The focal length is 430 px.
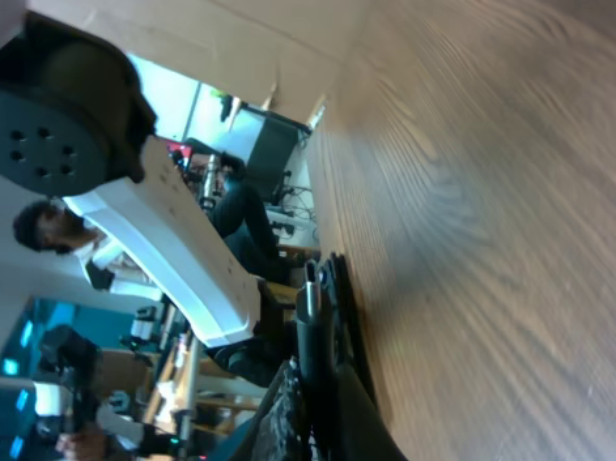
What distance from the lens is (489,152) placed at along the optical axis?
0.372 metres

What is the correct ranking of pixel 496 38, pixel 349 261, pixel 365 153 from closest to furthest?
pixel 496 38, pixel 349 261, pixel 365 153

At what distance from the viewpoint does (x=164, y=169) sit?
11.96 inches

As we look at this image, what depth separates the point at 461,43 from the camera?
0.470m

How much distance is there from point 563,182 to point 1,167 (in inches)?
14.13

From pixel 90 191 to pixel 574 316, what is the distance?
320 mm

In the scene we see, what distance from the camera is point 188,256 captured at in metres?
0.349

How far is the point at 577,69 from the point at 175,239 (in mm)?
331

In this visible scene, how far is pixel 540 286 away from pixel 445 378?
0.112m

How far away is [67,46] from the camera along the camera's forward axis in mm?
252

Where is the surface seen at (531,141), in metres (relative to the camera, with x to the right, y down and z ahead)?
(0.179, -0.071, 0.329)

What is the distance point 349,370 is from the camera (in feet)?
0.280

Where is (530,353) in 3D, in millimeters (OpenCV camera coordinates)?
(149, 83, 277)

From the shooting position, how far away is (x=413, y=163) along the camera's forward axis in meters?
0.490

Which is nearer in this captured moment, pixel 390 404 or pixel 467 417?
pixel 467 417

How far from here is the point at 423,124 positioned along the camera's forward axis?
19.54 inches

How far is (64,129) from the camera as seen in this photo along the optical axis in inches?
9.31

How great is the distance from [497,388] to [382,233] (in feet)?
0.819

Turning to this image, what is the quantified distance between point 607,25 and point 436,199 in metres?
0.199

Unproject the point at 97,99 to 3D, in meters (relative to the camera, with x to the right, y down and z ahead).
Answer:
(-0.119, -0.074, 0.245)

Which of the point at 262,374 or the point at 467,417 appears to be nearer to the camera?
the point at 467,417

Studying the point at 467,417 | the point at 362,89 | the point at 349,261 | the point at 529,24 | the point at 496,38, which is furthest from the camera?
the point at 362,89

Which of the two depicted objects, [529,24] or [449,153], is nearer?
[529,24]
